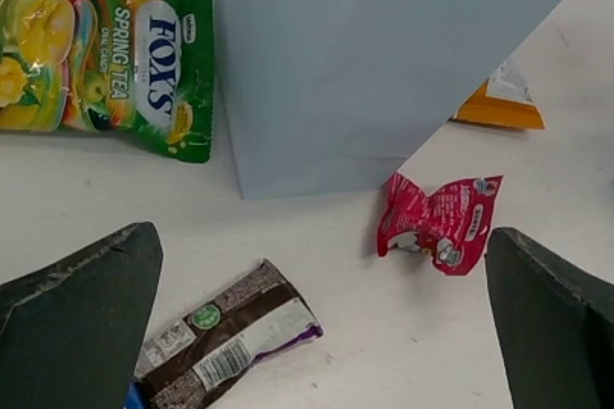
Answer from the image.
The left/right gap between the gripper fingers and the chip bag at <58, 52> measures 17.2 cm left.
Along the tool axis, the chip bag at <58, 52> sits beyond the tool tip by 20.9 cm.
